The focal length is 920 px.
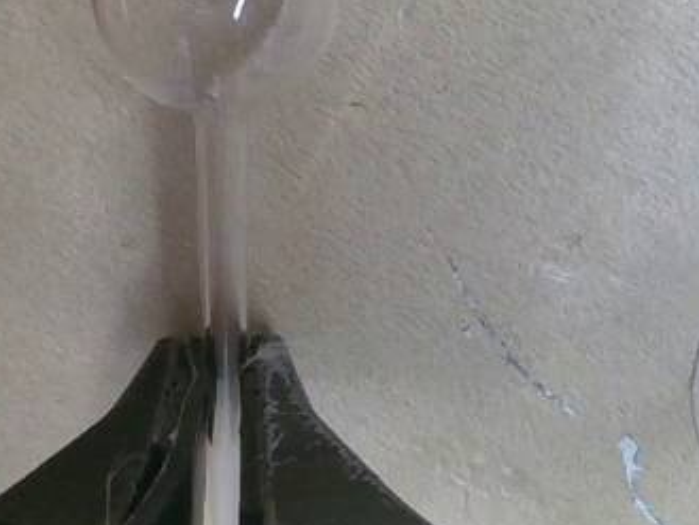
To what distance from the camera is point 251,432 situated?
0.10 metres

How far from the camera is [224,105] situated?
0.436 feet

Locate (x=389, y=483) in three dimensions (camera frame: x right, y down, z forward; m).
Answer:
(0.007, 0.038, 0.163)

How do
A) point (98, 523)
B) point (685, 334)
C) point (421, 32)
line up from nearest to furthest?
point (98, 523) < point (421, 32) < point (685, 334)

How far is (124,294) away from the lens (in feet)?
0.48

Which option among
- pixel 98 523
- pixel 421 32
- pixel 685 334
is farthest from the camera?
pixel 685 334

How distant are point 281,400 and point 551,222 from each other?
5.4 cm

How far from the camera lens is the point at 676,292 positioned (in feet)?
0.48

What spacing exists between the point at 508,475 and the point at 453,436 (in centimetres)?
1.3

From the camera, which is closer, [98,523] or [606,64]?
[98,523]

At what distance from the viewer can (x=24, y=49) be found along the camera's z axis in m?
0.13

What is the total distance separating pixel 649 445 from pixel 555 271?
37 mm

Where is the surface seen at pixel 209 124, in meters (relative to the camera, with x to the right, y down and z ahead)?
(-0.021, -0.021, 0.134)

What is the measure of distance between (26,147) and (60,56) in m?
0.02

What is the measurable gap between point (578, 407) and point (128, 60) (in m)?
0.09

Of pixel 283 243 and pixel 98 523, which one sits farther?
pixel 283 243

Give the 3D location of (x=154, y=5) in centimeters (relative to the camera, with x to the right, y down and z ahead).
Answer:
(-2.8, -3.7, 12.6)

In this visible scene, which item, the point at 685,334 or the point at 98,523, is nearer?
the point at 98,523

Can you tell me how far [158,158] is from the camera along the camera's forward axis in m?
0.14

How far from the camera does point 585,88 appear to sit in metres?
0.13

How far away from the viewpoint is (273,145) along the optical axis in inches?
5.35

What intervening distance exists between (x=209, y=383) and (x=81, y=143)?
0.144 feet

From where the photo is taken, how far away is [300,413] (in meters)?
0.11
